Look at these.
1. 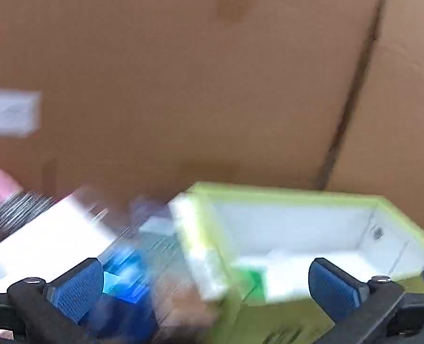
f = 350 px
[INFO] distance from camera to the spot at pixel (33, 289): 9 cm
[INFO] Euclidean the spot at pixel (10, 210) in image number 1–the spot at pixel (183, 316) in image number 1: 18 cm
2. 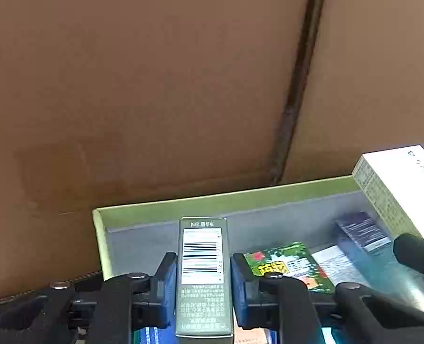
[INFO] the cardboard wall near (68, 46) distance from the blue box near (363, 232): 27 cm
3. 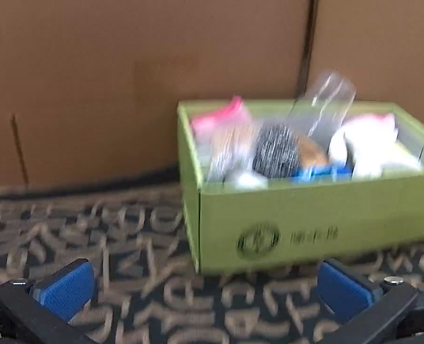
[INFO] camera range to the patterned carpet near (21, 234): 29 cm
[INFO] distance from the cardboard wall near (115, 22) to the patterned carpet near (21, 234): 22 cm
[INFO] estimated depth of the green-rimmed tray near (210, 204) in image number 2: 24 cm
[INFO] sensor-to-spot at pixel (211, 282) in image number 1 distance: 26 cm
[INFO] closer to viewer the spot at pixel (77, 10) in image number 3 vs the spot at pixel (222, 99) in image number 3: the spot at pixel (77, 10) in image number 3
